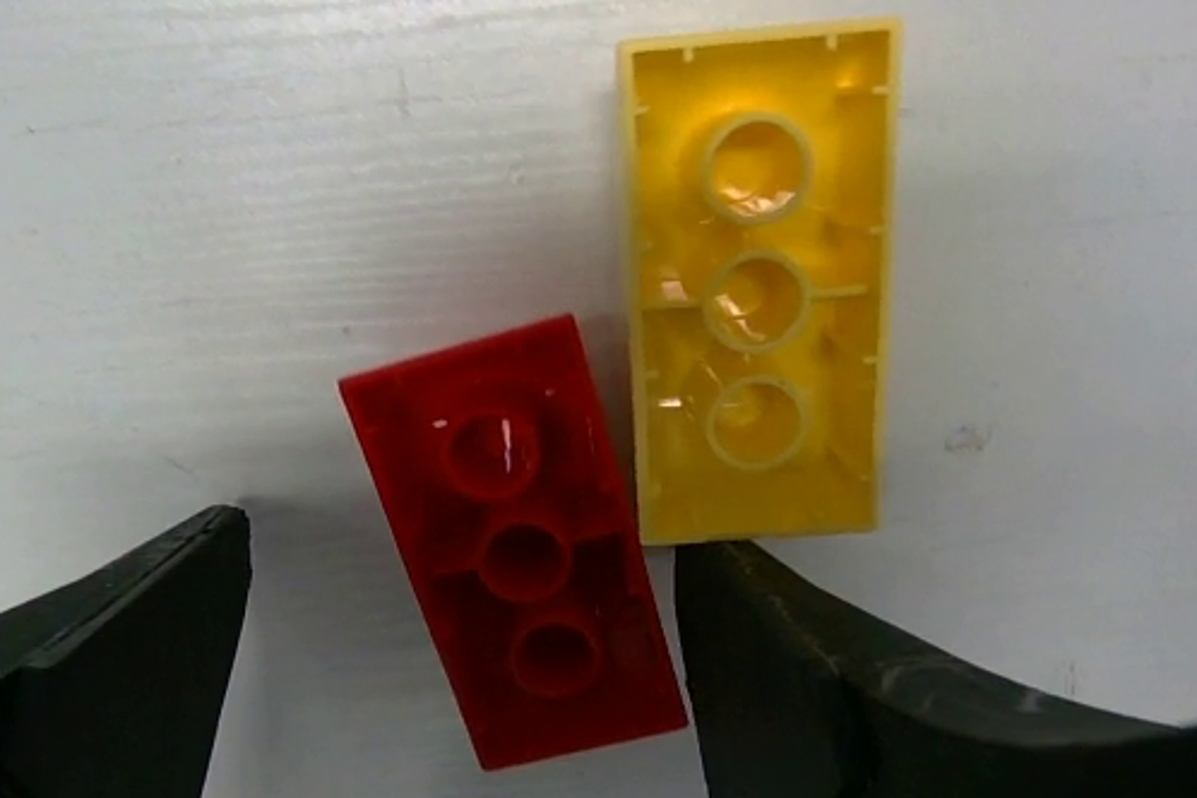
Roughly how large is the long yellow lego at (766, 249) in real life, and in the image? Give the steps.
Physical size ≈ 6.3 cm
Edges: (759, 31), (777, 533)
Size in the image = √((777 - 759)² + (533 - 31)²) = 502 px
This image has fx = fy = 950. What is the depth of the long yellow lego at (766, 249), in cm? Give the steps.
Distance = focal length · physical size / size in the image = 950 · 6.3 / 502 = 11.9 cm
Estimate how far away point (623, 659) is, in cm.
13.6
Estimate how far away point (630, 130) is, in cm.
11.1
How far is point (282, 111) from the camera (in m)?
0.134
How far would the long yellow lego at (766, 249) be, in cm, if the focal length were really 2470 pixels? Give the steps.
Distance = focal length · physical size / size in the image = 2470 · 6.3 / 502 = 31.0 cm
